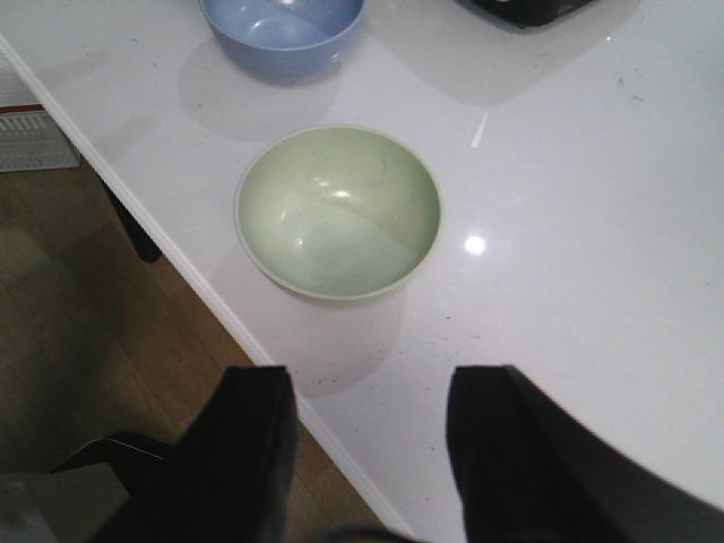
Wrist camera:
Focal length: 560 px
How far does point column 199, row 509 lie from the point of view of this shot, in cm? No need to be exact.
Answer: About 7 cm from the camera.
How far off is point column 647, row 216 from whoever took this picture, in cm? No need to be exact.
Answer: Point column 647, row 216 sits about 44 cm away.
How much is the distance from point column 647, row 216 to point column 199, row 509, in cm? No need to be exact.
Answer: About 44 cm apart.
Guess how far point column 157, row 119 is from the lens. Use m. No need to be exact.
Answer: Maybe 0.45 m.
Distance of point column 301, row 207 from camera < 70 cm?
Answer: yes
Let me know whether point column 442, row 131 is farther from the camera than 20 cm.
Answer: yes
